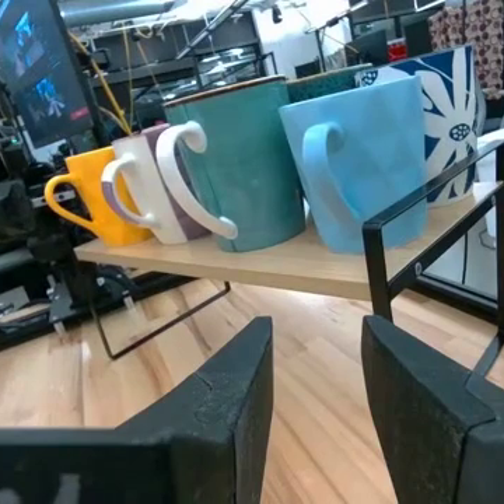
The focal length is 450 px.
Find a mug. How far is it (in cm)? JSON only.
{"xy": [247, 207], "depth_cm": 33.7}
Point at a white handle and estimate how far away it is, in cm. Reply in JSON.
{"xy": [219, 224], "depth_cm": 33.3}
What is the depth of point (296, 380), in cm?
43.4
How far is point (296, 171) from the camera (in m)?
0.351
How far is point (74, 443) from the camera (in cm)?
3.4
